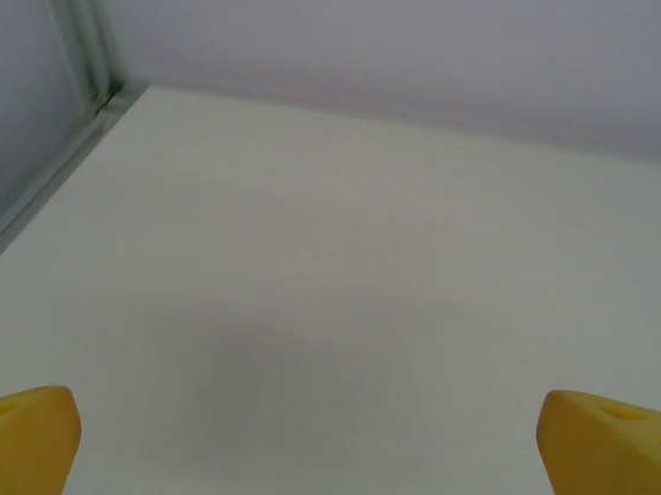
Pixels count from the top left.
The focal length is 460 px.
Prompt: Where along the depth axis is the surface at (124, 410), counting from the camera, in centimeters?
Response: 23.0 centimeters

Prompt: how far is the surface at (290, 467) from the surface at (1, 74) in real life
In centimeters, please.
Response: 36.3 centimeters

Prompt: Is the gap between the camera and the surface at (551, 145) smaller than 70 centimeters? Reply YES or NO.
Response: YES

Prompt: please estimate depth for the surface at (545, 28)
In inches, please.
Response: 15.8 inches

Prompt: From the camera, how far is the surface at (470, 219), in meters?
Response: 0.347 meters

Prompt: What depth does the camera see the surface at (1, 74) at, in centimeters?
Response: 34.5 centimeters

